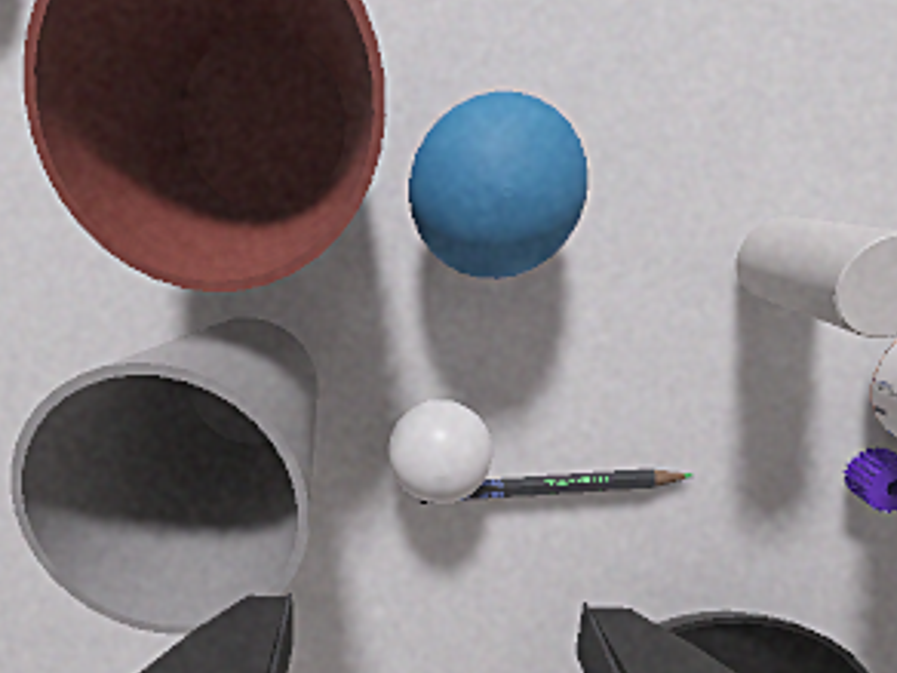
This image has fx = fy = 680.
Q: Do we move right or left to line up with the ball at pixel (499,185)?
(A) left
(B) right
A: (B) right
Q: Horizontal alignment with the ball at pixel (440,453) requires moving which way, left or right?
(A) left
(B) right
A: (B) right
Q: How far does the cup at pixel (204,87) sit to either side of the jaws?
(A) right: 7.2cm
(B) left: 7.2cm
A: (B) left: 7.2cm
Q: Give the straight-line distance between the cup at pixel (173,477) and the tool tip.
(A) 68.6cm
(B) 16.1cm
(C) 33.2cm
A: (B) 16.1cm
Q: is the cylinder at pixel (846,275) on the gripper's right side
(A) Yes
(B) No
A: (A) Yes
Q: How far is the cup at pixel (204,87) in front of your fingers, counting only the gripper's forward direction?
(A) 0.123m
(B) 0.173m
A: (B) 0.173m
